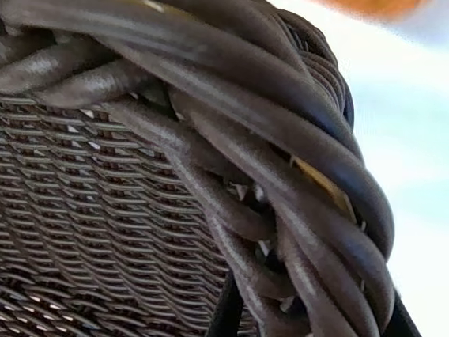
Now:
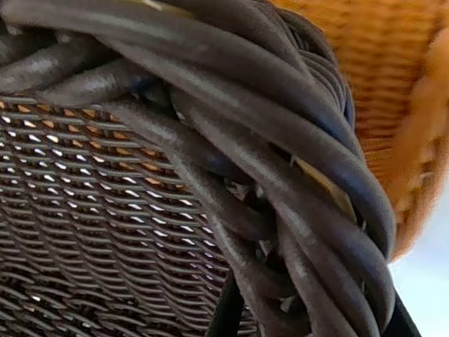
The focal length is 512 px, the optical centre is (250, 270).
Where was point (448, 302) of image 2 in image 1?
[443, 144]
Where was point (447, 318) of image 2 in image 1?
[440, 162]
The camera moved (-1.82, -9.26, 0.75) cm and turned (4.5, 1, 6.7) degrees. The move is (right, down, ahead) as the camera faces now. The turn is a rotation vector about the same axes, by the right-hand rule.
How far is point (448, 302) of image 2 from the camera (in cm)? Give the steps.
In image 1: (443, 144)
Lens distortion: small
Without the rotation = (443, 144) rotated by (-4.5, -1, -6.7) degrees = (416, 166)
Shift in y = 166 - 302 = -136 px
Pixels from centre = 166 - 270 = -104 px
Depth = (focal length × move down - pixels from centre × move ahead) / shift = (512 × (-9.26) - (-104) × 0.75) / (-136) = (-4741.12 - (-78)) / (-136) = -4663.12 / (-136) = 34.3 cm
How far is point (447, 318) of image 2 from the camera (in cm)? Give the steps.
In image 1: (440, 162)
Lens distortion: small
Without the rotation = (440, 162) rotated by (-4.5, -1, -6.7) degrees = (416, 183)
Shift in y = 183 - 318 = -135 px
Pixels from centre = 183 - 270 = -87 px
Depth = (focal length × move down - pixels from centre × move ahead) / shift = (512 × (-9.26) - (-87) × 0.75) / (-135) = (-4741.12 - (-65.25)) / (-135) = -4675.87 / (-135) = 34.6 cm
